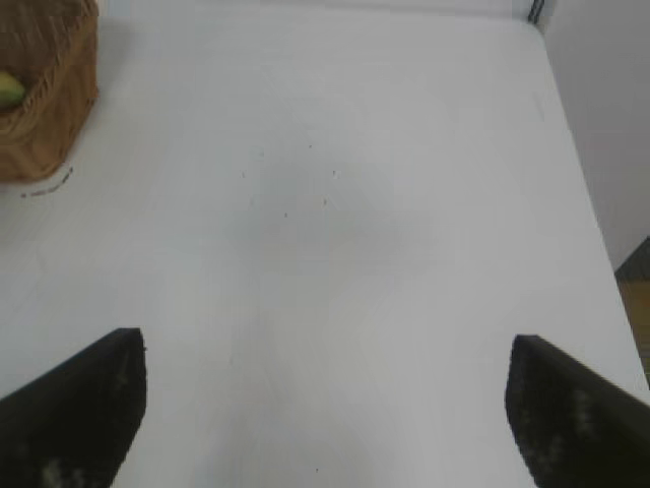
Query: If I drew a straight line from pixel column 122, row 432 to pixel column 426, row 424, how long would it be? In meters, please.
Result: 0.279
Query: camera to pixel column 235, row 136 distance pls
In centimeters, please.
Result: 50.9
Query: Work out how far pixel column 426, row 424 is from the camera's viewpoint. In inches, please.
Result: 13.8
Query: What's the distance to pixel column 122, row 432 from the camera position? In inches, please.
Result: 4.3
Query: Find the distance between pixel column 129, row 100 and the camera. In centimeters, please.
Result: 53.9
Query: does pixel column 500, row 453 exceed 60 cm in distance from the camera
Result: no
